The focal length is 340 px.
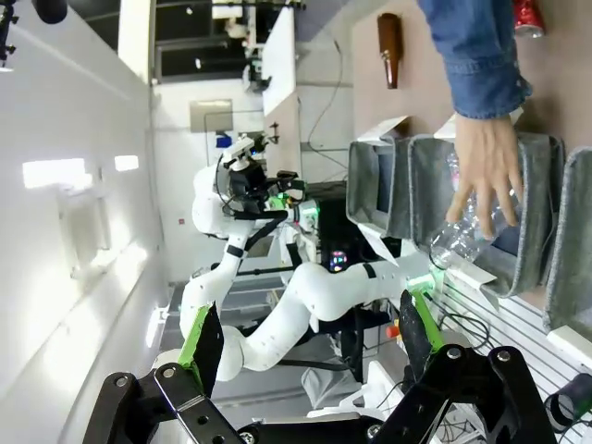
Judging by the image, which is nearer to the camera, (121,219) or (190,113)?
(121,219)

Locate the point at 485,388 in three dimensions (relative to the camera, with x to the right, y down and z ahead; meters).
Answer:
(0.057, 0.050, 0.085)

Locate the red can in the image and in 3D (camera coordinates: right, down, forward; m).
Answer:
[528, 18], at (0.308, -0.284, 0.313)

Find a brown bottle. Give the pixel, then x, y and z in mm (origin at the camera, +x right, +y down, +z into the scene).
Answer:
(390, 36), at (209, -443, 672)

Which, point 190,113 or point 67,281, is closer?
point 67,281

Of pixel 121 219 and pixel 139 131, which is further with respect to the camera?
pixel 139 131

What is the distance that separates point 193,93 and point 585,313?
5856 mm

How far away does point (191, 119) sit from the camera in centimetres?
522.8

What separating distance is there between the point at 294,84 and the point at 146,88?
434.5 centimetres

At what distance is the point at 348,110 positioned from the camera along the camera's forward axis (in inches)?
86.19

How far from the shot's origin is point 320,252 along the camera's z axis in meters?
1.869

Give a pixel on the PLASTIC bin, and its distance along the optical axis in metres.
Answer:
(536, 212), 0.347 metres

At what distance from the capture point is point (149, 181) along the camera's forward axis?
16.048ft

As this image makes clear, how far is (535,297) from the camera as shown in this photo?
41.5 centimetres

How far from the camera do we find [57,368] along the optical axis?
1707 mm

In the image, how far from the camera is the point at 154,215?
4.997m

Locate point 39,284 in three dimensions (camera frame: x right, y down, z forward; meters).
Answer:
(-1.732, 0.373, 1.730)

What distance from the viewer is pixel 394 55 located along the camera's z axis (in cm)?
68.3

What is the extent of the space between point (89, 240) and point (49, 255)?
733 millimetres

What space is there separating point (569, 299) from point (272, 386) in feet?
12.360
